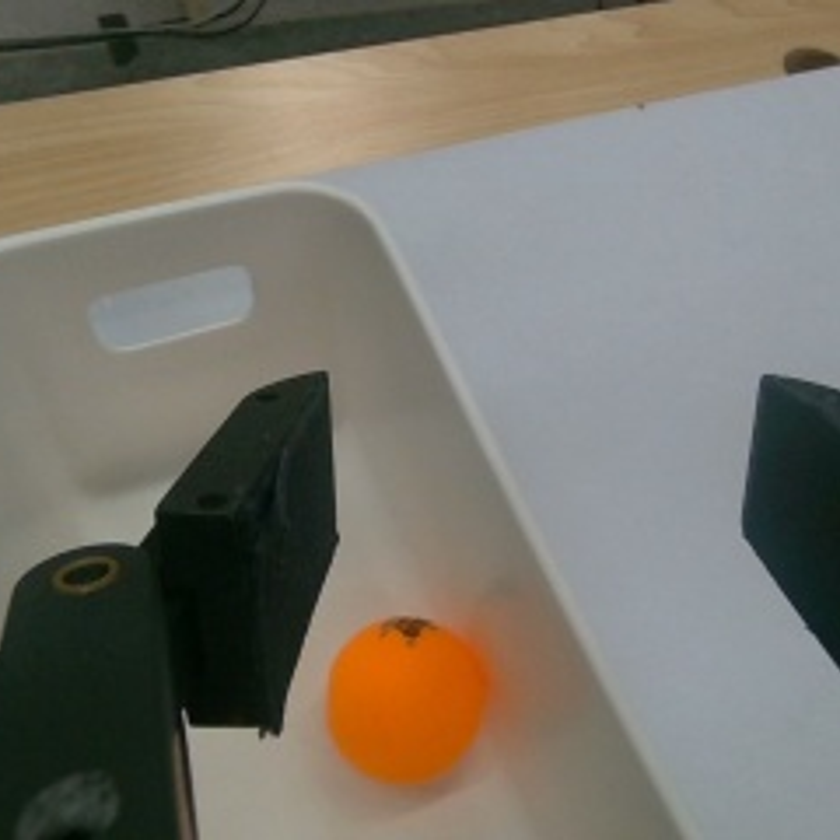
* **the orange ball observed depth:** 19.5 centimetres
* **estimated width of the orange ball:** 4.1 centimetres
